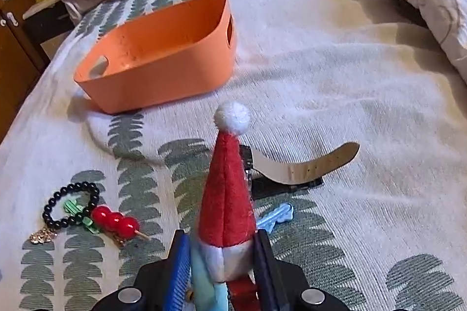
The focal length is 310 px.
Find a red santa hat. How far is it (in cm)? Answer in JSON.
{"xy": [225, 221], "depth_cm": 10.7}
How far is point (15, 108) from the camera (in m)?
1.085
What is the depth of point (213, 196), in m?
0.111
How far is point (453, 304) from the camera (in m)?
0.137
